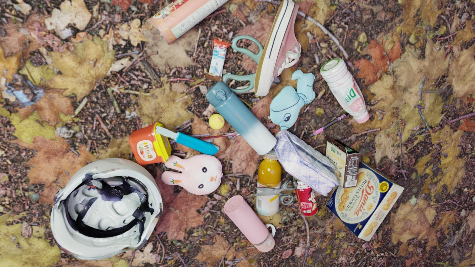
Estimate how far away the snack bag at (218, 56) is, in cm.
82.8
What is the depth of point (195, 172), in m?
0.87
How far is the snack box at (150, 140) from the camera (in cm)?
82.8
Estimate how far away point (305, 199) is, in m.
0.99
